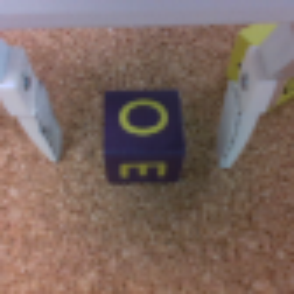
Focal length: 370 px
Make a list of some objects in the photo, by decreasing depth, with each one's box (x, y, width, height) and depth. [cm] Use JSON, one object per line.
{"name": "yellow block", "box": [228, 24, 66, 81], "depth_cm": 18.8}
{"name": "purple letter cube", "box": [105, 91, 81, 91], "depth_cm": 15.8}

